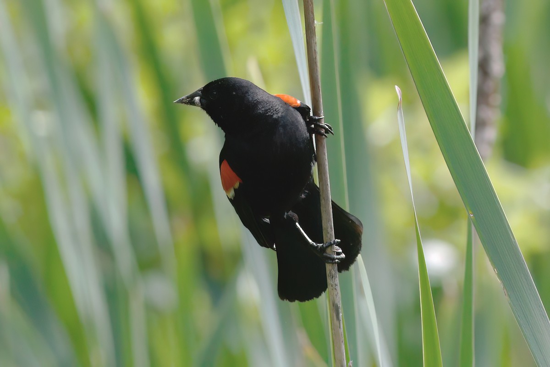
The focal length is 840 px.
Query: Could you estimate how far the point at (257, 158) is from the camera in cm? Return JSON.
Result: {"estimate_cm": 60.7}
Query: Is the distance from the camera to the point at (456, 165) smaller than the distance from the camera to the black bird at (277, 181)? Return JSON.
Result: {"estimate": true}
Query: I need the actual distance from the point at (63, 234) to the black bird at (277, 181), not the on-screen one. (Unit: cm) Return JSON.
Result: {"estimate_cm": 32.0}
